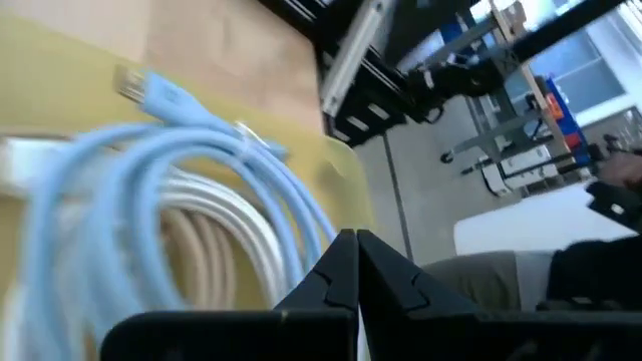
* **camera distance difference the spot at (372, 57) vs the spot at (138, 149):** 15 inches
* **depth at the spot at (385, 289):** 3 inches
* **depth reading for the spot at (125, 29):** 9 inches
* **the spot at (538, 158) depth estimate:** 139 inches
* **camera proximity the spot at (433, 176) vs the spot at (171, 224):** the spot at (171, 224)
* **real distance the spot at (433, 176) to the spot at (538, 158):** 58 inches
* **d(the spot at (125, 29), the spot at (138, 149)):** 6 inches
